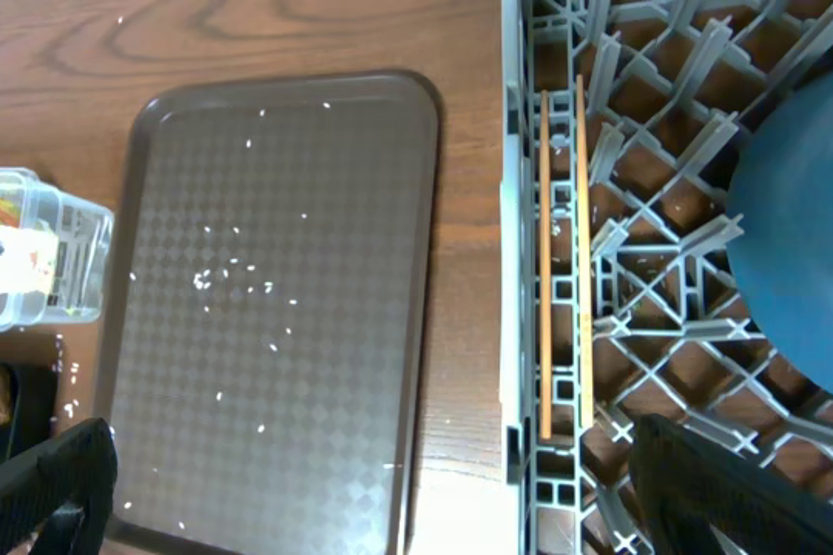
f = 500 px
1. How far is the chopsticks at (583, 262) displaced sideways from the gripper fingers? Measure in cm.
Right: 13.5 cm
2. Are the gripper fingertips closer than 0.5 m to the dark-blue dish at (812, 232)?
Yes
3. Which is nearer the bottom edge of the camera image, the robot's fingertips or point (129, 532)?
Point (129, 532)
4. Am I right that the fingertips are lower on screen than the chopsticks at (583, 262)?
Yes
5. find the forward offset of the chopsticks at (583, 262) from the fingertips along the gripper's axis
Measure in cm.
23.2 cm
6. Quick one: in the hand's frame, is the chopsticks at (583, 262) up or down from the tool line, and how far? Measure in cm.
Down: 5.8 cm
